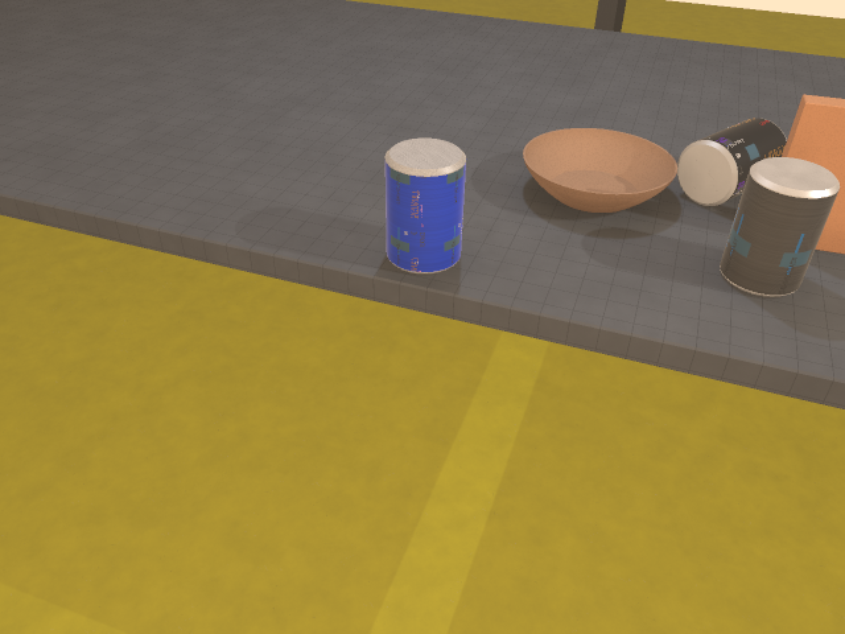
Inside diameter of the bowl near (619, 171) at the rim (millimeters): 164
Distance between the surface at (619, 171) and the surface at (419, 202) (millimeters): 329
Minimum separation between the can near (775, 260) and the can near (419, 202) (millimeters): 252
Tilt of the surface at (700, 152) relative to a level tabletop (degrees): 89
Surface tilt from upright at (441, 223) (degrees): 0
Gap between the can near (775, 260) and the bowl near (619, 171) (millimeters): 91
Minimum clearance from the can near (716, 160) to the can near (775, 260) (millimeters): 81
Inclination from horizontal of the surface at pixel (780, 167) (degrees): 0
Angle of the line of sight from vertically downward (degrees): 53
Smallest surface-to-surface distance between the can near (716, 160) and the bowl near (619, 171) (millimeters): 6
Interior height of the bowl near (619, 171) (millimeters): 38
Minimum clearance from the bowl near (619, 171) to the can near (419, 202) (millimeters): 118
